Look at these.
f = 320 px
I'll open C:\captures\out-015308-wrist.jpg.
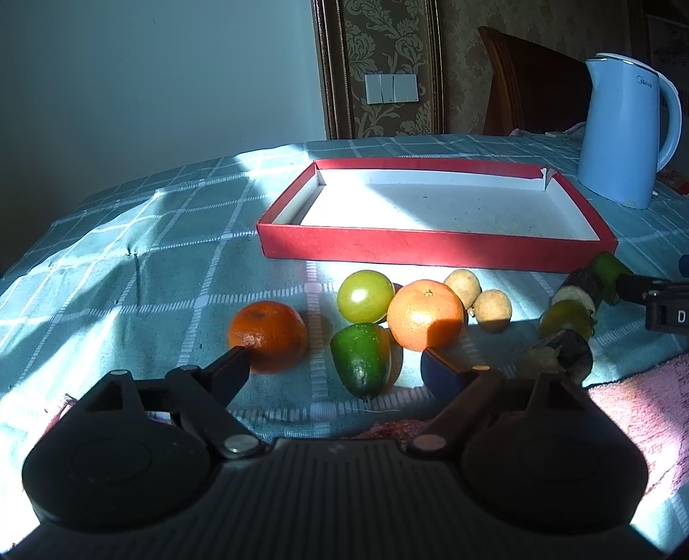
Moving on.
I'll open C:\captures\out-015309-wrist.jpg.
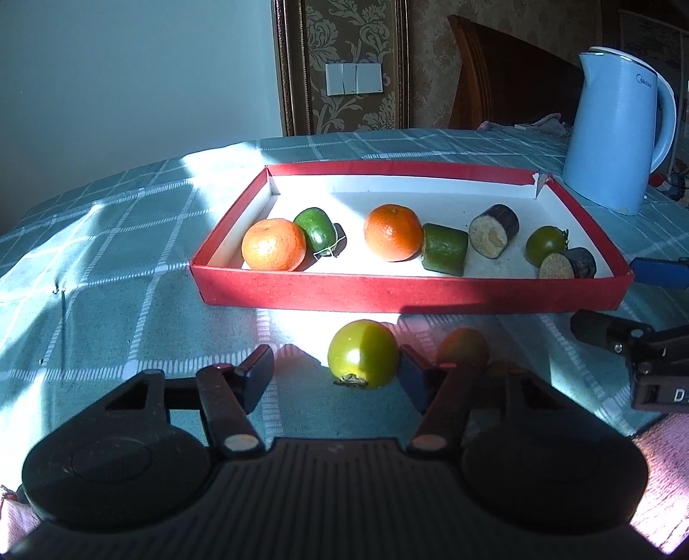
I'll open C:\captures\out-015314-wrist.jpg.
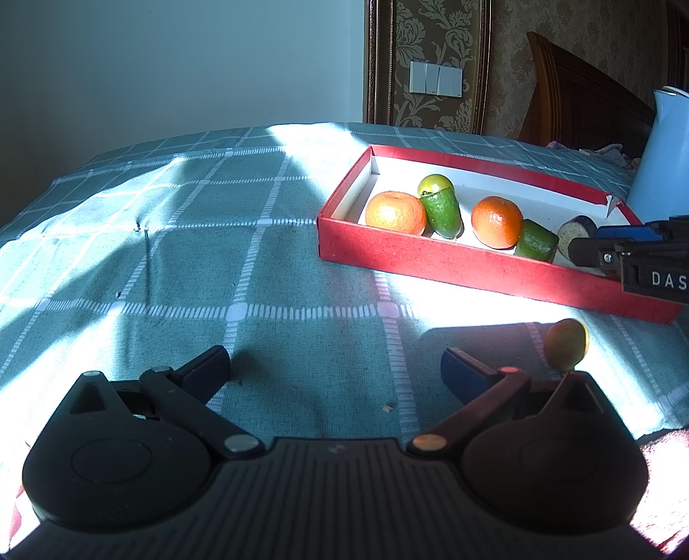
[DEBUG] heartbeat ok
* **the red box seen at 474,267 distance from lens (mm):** 189
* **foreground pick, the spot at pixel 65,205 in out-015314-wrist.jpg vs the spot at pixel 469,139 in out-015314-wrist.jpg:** spot at pixel 65,205 in out-015314-wrist.jpg
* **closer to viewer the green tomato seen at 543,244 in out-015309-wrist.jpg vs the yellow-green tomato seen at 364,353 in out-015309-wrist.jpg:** yellow-green tomato
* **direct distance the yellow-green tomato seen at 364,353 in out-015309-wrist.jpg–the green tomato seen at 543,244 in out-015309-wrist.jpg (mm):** 172
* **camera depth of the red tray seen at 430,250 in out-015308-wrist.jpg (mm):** 238
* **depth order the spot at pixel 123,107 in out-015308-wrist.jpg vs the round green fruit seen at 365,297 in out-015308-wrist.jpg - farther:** spot at pixel 123,107 in out-015308-wrist.jpg
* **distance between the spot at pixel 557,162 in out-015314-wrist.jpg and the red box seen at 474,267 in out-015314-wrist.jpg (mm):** 525
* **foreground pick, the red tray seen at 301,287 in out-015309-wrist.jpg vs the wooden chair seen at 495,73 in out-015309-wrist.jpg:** red tray
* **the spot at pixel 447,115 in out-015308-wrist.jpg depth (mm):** 987
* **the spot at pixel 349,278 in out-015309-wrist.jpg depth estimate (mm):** 177
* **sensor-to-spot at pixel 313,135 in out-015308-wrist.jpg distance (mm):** 877
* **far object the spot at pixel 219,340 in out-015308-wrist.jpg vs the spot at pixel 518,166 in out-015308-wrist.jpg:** spot at pixel 518,166 in out-015308-wrist.jpg
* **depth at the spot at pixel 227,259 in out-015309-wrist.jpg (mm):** 240
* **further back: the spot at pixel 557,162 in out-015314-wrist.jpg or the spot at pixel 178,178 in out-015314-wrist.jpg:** spot at pixel 557,162 in out-015314-wrist.jpg
